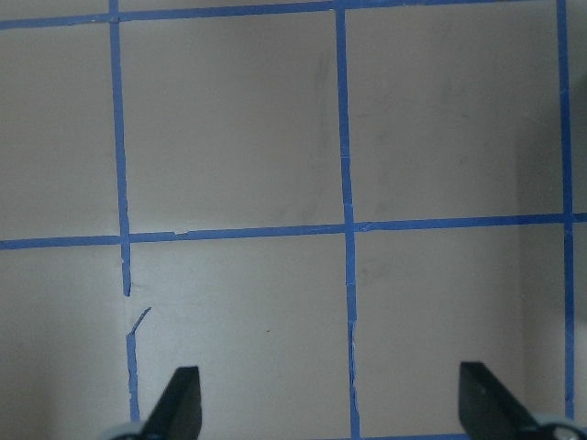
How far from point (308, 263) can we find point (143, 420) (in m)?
0.258

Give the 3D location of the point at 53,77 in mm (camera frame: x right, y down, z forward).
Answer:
(-268, -152, 460)

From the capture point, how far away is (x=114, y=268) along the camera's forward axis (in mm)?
469

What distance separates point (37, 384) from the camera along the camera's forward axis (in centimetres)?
47.5

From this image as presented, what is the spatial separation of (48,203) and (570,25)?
60.3cm

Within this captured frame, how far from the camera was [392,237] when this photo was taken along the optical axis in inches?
18.39

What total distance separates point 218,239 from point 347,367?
7.94 inches

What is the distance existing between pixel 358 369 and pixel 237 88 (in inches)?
13.33

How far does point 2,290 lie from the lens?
0.471 m

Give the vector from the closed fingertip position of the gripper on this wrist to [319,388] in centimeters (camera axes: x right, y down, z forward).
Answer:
(1.2, 13.2, 31.5)

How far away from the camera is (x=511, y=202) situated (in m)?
0.464

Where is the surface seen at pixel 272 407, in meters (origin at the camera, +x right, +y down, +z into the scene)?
(-0.029, 0.214, 0.476)

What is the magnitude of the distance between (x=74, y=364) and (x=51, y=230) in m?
0.152

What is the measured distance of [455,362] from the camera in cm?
47.3

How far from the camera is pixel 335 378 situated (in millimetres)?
474

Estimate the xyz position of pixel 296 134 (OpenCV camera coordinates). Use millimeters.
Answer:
(-3, -90, 463)

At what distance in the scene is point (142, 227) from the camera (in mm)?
468

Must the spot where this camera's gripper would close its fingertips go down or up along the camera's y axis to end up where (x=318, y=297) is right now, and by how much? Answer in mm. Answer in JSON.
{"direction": "down", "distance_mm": 29}

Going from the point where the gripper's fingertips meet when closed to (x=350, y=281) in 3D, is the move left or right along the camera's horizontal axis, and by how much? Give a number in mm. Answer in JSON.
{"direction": "right", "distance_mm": 46}

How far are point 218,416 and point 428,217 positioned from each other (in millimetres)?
324

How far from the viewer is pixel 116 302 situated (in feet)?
1.546

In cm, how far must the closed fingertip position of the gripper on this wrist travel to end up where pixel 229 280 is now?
32.3
